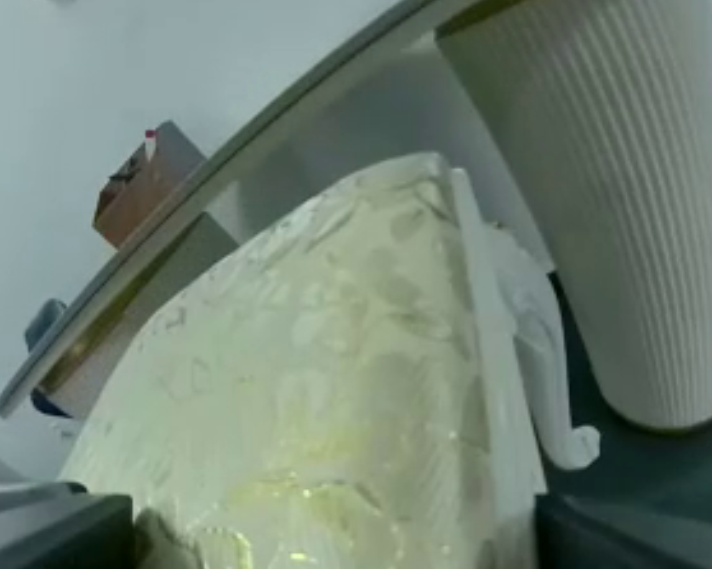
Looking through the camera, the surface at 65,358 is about 38.5 cm away.
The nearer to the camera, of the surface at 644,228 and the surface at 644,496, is the surface at 644,228.
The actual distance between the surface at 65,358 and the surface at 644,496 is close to 89.2 cm.
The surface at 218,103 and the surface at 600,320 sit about 78.5 cm from each other.
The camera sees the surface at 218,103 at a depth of 72.4 cm.
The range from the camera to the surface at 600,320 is 49.6 cm.
